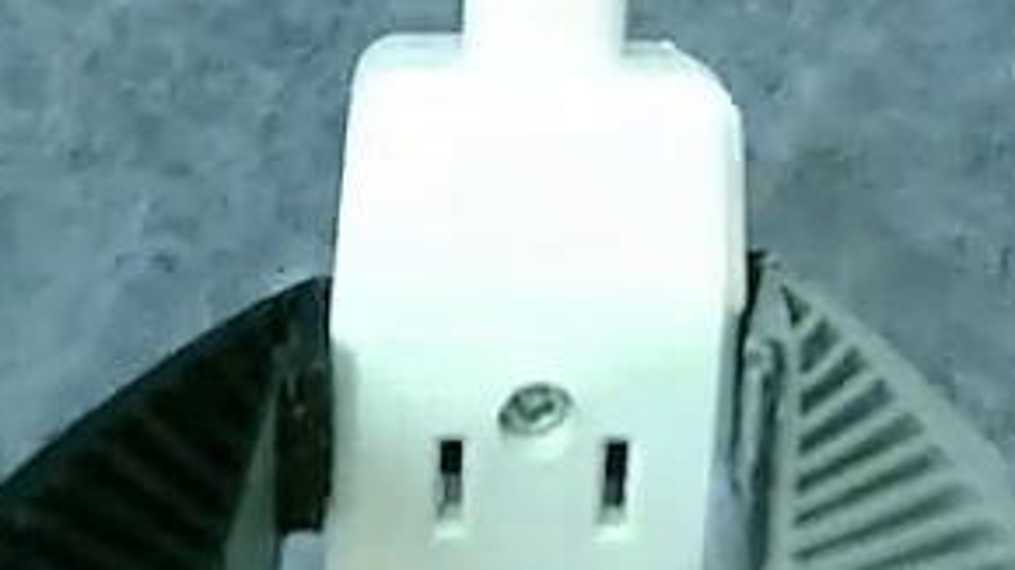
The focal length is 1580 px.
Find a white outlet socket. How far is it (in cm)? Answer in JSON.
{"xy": [540, 159], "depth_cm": 11.8}
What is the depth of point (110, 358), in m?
0.17
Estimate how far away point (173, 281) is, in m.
0.17
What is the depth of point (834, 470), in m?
0.10
